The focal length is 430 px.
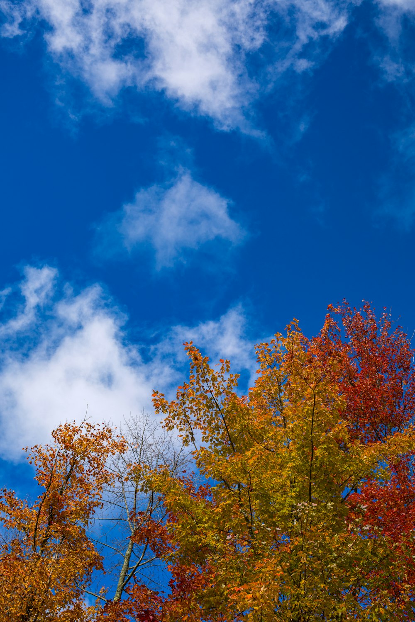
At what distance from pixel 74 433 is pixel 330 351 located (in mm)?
10248

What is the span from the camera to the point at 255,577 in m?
5.94

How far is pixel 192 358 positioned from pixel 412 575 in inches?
231

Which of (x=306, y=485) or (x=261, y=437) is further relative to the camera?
(x=261, y=437)

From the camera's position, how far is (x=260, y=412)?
1001cm

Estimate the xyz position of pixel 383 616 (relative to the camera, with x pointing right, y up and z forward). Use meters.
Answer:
(2.55, -4.43, 6.21)

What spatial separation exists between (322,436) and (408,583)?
3340 millimetres

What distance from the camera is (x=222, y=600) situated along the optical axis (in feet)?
24.5

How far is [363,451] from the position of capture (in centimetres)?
795

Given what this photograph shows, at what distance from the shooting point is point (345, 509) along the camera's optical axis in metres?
7.56

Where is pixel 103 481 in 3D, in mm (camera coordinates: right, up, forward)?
(-3476, -5719, 14406)

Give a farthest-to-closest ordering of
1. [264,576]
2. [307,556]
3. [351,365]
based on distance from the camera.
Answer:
1. [351,365]
2. [307,556]
3. [264,576]

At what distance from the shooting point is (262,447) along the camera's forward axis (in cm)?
822

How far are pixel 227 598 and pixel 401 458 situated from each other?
247 inches

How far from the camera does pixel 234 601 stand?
680cm

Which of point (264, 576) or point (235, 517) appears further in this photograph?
point (235, 517)

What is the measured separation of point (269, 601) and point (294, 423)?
2.95 meters

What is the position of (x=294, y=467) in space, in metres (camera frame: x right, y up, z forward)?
(1.53, -2.74, 7.51)

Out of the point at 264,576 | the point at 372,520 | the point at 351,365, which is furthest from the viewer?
the point at 351,365

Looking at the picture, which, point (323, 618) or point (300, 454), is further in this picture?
point (300, 454)

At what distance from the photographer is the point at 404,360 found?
1510cm

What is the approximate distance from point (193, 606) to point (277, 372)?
17.0ft

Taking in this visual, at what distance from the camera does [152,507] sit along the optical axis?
17.2 meters
